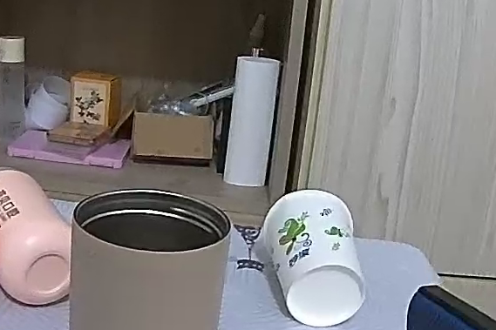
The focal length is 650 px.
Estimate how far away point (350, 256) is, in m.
0.41
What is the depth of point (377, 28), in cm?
69.9
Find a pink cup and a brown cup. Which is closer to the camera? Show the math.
Pink cup: pixel (23, 239), depth ≈ 37.8 cm
Brown cup: pixel (149, 254), depth ≈ 26.8 cm
Comparison: 26.8 < 37.8
Closer to the camera: brown cup
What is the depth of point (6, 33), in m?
1.03
